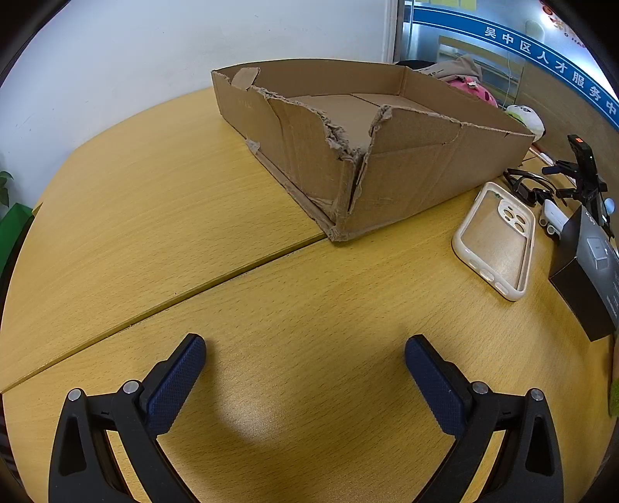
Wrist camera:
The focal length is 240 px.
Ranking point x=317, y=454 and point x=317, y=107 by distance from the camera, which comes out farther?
point x=317, y=107
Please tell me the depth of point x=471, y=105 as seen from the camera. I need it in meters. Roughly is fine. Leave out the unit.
0.30
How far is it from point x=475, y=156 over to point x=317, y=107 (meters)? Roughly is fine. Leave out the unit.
0.27
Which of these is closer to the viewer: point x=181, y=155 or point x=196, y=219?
point x=196, y=219
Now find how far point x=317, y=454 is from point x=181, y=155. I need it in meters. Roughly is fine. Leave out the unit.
0.32
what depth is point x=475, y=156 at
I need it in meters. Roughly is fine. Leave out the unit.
0.14
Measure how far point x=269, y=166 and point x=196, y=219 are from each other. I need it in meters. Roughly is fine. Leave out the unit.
0.08
